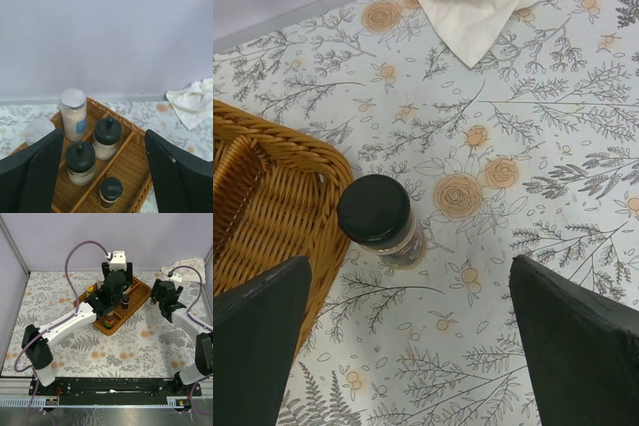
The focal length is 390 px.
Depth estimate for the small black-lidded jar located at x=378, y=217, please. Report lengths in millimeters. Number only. 208
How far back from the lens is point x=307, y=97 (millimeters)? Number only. 360
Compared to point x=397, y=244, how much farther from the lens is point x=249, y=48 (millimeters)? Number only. 160
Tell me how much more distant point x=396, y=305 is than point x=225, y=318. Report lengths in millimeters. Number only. 213
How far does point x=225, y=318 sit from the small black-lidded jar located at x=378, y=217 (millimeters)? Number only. 128
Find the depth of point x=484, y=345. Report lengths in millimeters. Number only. 282
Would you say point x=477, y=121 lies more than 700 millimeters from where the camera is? Nope
